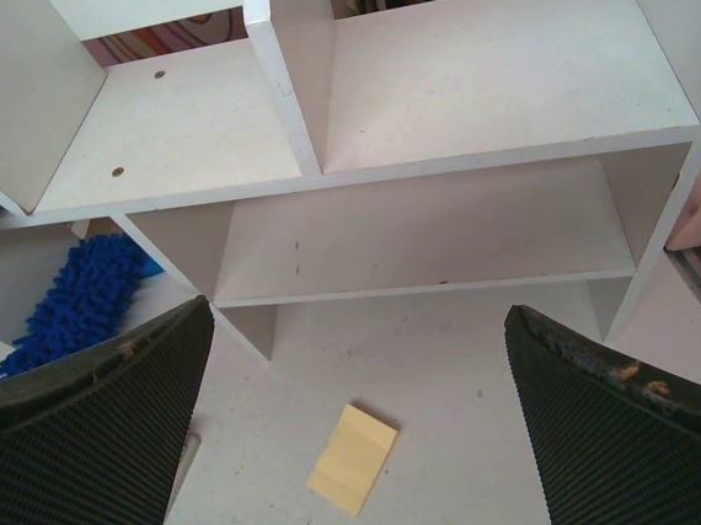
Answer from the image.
What's the z-distance of pixel <166, 237> from the camera (centimeters)? Answer: 33.6 cm or so.
What's the camera's distance to pixel <252, 389> (centimeters)? Answer: That's 47.8 cm.
Along the viewing direction, how far away is pixel <239, 428> (centimeters)? Answer: Somewhere near 46.0 cm.
Work out how far pixel <608, 69> is from the camera's viewpoint. Give it in centimeters. Answer: 24.6 cm from the camera.
